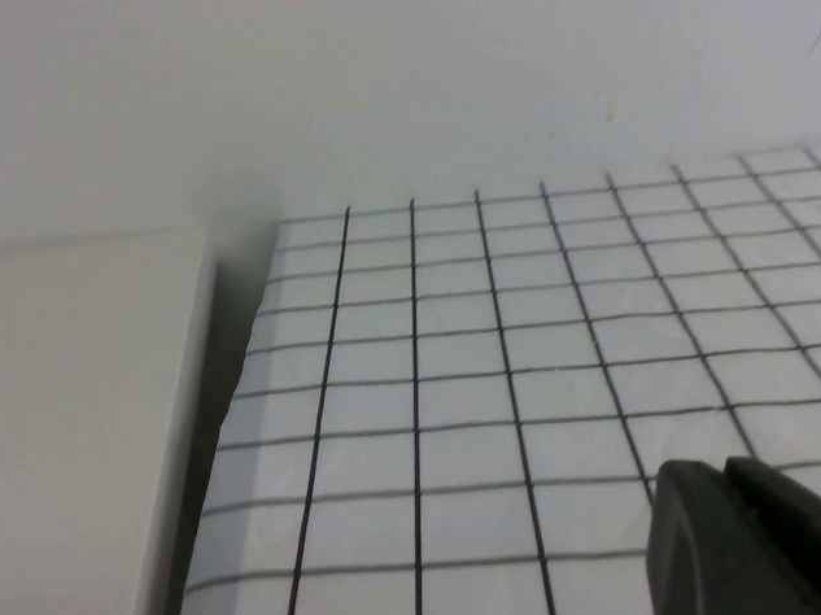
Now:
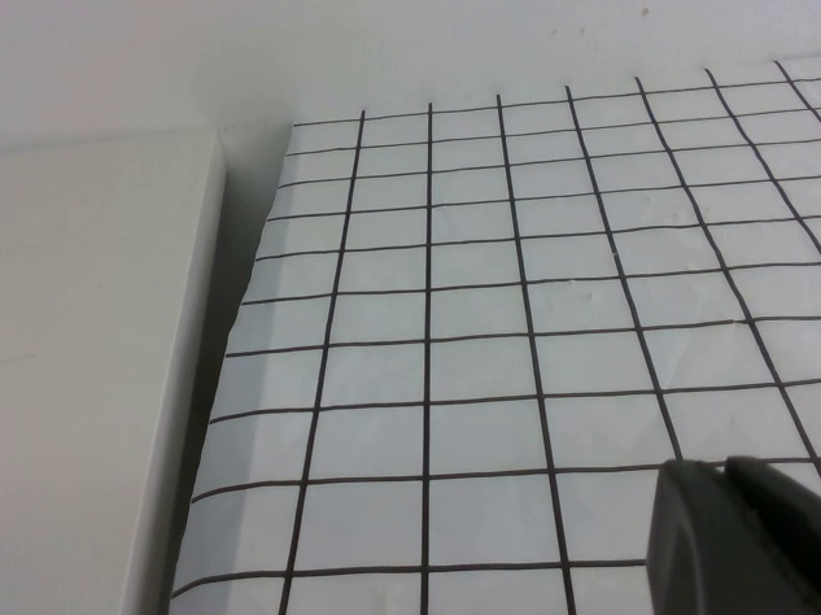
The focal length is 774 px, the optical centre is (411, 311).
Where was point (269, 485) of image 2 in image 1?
[261, 578]
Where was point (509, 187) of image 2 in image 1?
[490, 279]
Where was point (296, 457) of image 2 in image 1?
[288, 548]
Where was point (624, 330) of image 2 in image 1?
[608, 417]
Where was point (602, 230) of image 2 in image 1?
[582, 319]
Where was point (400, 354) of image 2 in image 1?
[389, 444]
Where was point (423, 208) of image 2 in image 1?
[408, 300]
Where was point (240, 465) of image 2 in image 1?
[232, 557]
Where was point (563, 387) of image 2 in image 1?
[551, 474]
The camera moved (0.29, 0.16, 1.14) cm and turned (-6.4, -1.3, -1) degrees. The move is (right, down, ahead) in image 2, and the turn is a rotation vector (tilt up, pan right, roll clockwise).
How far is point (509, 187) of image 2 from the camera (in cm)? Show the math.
Match in image 1: (490, 279)
Lens distortion: small
Corrected for the turn = (490, 279) rotated by (6.4, 1.3, 1) degrees = (510, 193)
Parallax in y = 193 - 187 = 6 px, too small to triangulate
Depth by eye ≈ 46.7 cm
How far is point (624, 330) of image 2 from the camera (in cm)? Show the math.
Match in image 1: (608, 417)
Lens distortion: small
Corrected for the turn = (608, 417) rotated by (6.4, 1.3, 1) degrees = (624, 334)
Parallax in y = 334 - 330 = 4 px, too small to triangulate
Depth by eye ≈ 35.8 cm
